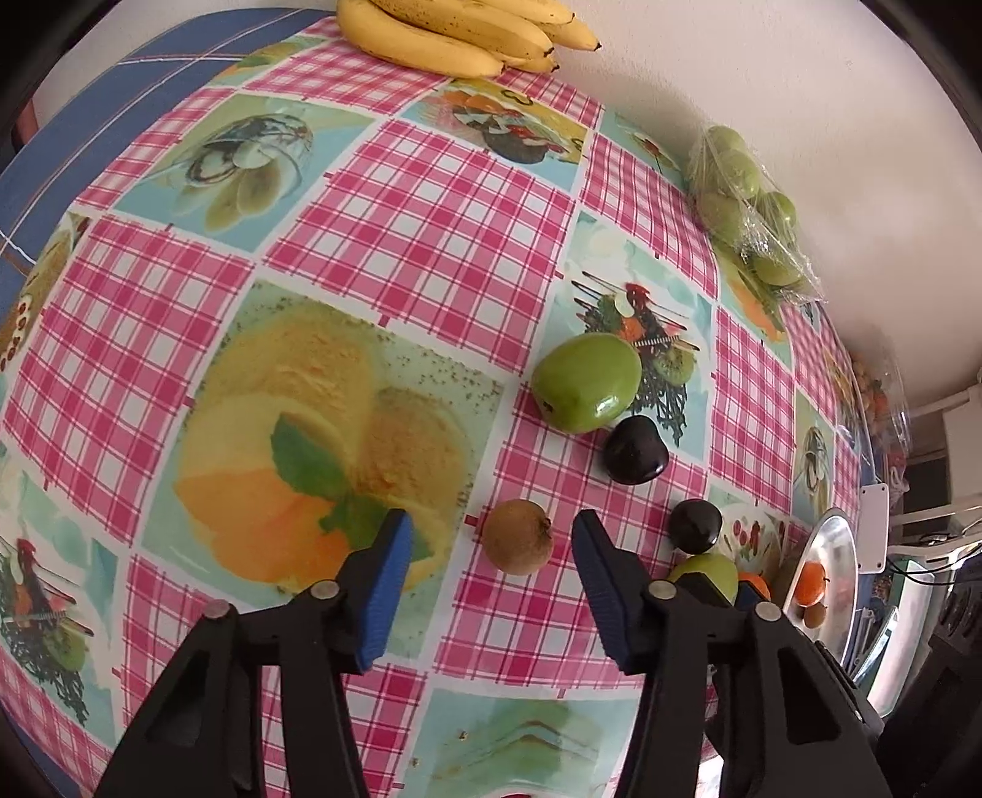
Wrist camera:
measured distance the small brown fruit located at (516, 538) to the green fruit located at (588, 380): 6.1 centimetres
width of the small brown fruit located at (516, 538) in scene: 2.4 centimetres
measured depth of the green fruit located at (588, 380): 13.2 centimetres
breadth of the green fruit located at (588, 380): 3.5 centimetres
